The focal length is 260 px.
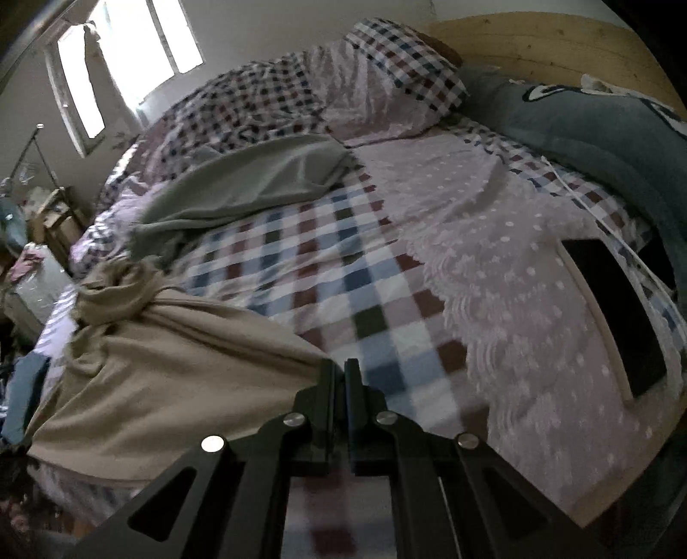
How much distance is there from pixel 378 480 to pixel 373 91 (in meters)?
0.748

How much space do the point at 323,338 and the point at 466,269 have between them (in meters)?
0.127

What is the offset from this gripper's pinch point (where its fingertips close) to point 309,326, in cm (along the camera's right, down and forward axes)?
(-2.5, -1.4, 8.3)

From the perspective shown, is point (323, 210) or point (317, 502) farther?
point (323, 210)

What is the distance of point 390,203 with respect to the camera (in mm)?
323

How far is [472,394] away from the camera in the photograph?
13.8 cm

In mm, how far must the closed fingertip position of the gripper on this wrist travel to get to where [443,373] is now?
70

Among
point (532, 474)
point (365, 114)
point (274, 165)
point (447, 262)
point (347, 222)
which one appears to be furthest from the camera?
point (365, 114)

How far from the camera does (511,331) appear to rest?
15.3 cm

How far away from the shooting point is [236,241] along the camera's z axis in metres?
0.357

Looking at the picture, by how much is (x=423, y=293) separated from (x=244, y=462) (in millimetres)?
170

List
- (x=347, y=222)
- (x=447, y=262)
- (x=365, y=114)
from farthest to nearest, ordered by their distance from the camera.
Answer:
(x=365, y=114) > (x=347, y=222) > (x=447, y=262)

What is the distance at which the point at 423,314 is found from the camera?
7.27 inches

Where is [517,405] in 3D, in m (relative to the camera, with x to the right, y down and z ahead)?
(0.108, 0.064, 0.125)

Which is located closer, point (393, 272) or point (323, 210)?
point (393, 272)

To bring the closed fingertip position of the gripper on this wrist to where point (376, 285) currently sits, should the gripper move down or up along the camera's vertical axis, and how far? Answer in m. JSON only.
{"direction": "up", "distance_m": 0.048}

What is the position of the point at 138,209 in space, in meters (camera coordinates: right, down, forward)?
(-0.618, -0.276, 0.608)

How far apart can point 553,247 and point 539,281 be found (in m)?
0.054

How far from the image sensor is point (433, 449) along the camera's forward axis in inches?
2.66

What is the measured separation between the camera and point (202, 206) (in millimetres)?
399

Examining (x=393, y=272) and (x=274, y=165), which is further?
(x=274, y=165)

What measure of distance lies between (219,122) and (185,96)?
0.268m

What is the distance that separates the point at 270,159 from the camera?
418mm

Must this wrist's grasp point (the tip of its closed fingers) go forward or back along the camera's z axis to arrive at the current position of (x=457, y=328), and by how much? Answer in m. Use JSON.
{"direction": "forward", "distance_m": 0.039}

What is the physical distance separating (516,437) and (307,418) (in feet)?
0.413

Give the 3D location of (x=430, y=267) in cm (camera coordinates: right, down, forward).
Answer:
(7.5, -2.6, 21.0)

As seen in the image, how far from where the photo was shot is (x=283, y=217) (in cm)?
36.8
